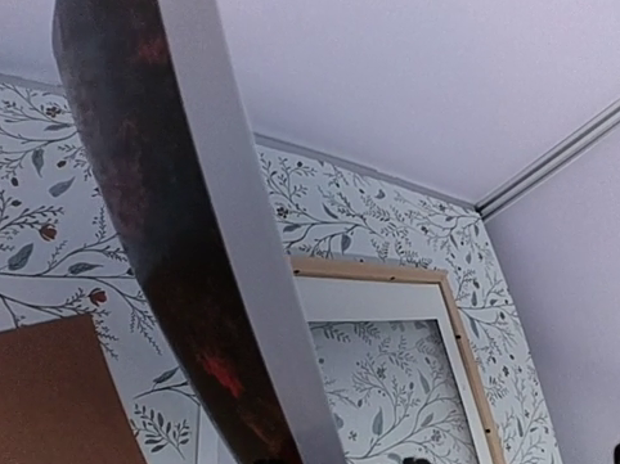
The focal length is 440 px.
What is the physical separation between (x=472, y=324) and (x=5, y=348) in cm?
58.6

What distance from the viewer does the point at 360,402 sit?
16.95 inches

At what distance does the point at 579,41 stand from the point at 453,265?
39.5cm

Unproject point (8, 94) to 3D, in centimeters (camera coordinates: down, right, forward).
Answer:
(-14.8, -31.9, 37.4)

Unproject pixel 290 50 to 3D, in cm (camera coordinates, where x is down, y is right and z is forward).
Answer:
(-20.4, -2.4, 46.6)

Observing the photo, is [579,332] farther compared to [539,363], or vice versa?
[539,363]

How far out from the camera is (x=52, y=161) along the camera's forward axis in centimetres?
37.5

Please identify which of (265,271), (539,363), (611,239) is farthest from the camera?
(539,363)

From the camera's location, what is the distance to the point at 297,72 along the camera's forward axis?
1.628ft

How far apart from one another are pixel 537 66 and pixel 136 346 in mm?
602

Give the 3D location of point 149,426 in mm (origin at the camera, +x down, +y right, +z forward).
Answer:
(151, -129, 307)

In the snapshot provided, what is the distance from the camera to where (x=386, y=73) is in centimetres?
51.8

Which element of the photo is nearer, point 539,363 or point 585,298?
point 585,298

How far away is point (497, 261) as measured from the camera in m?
0.756

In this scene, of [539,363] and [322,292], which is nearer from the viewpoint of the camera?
[322,292]

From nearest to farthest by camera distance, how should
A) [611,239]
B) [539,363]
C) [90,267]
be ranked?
1. [90,267]
2. [611,239]
3. [539,363]

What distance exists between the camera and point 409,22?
45.5 centimetres

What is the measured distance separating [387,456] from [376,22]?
0.471m

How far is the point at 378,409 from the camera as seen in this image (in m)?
0.438

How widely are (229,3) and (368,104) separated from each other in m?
0.235

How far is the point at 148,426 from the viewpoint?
1.004 feet

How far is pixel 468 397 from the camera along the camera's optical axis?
20.52 inches

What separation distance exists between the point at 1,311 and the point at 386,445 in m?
0.386
